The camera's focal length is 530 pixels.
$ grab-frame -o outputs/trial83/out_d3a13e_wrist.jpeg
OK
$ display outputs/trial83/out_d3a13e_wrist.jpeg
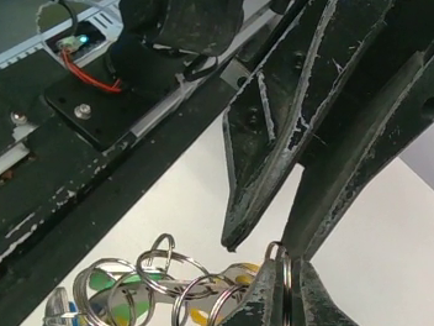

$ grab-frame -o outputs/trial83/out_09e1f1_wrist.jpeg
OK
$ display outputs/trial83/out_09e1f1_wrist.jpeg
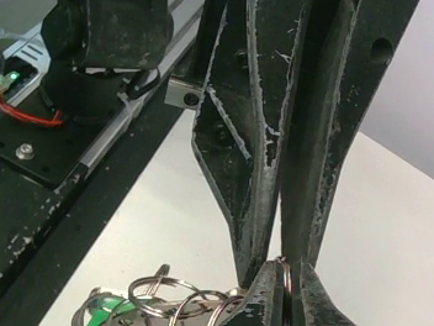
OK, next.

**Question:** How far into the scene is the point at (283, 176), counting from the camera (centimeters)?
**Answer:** 16.4

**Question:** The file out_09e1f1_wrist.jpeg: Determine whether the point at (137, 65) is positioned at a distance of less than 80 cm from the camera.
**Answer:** Yes

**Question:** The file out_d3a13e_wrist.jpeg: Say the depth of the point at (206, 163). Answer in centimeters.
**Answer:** 54.9

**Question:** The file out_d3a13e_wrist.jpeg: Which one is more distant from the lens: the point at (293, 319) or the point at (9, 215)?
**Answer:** point at (9, 215)

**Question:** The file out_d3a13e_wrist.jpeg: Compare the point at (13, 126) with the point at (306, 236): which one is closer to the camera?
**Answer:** point at (306, 236)

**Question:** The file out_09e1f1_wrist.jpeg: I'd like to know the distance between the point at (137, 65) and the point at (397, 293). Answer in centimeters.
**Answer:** 35.9

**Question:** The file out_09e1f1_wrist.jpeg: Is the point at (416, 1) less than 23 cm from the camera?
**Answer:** Yes

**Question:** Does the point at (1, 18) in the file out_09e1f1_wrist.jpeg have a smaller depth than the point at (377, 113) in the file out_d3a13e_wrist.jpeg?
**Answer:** No

